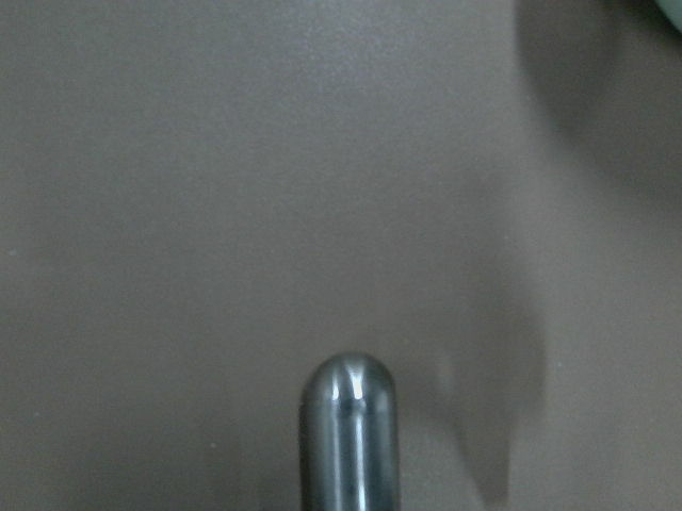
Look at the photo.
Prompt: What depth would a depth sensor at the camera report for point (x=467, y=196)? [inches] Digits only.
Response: 5.8

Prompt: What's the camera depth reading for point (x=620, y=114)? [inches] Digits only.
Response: 5.9

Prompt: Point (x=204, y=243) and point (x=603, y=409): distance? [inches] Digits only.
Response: 5.3

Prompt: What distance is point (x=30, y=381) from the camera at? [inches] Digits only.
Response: 5.3

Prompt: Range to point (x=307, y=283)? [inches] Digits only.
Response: 5.6

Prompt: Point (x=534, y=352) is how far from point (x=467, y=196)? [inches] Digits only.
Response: 2.1

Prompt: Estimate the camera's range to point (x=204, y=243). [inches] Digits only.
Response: 5.4

